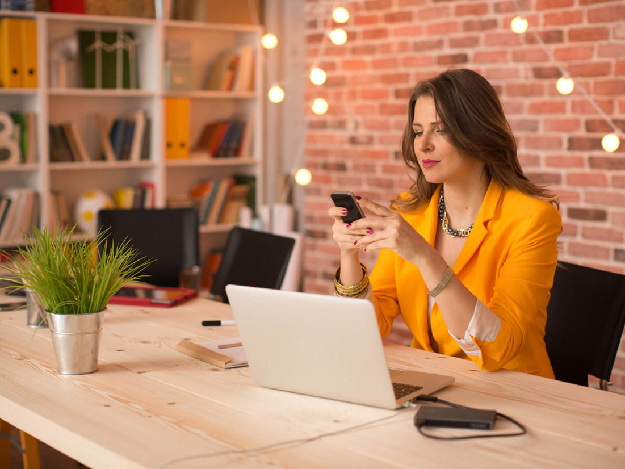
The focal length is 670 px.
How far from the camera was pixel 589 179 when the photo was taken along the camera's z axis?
116 inches

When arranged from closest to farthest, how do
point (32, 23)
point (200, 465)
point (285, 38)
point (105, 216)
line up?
point (200, 465) < point (105, 216) < point (32, 23) < point (285, 38)

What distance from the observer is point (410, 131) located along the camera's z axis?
194 cm

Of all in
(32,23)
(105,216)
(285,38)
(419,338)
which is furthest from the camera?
(285,38)

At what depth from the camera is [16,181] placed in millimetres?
3812

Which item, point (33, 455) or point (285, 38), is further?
point (285, 38)

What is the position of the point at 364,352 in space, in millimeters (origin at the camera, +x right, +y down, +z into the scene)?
(90, 205, 1168)

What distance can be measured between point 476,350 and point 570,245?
1.76 meters

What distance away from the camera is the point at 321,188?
13.5 feet

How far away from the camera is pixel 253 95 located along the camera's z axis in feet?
14.3

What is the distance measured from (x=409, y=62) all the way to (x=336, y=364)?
266cm

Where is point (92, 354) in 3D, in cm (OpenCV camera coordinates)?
(-47, 26, 145)

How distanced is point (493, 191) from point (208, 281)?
9.44ft

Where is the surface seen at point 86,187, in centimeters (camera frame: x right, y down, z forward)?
(-137, -29, 410)

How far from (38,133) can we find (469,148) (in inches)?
108

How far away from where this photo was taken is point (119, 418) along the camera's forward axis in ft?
3.92

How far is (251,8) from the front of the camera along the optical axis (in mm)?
4428

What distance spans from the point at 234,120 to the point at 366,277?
3061 mm

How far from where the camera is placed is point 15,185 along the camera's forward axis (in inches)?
150

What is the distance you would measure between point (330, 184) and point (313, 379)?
2.84 m

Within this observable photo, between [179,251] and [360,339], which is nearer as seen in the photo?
[360,339]

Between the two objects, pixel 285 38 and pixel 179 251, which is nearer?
pixel 179 251

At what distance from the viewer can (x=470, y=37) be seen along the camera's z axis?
3.30 m
